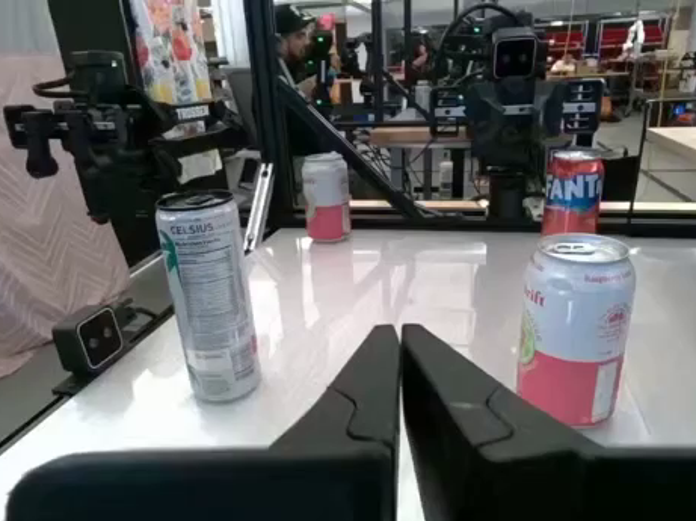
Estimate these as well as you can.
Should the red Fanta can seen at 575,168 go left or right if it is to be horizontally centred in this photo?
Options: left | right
left
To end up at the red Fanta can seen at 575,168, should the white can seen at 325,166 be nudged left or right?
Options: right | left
right
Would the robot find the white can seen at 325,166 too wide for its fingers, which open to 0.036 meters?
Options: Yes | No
Yes
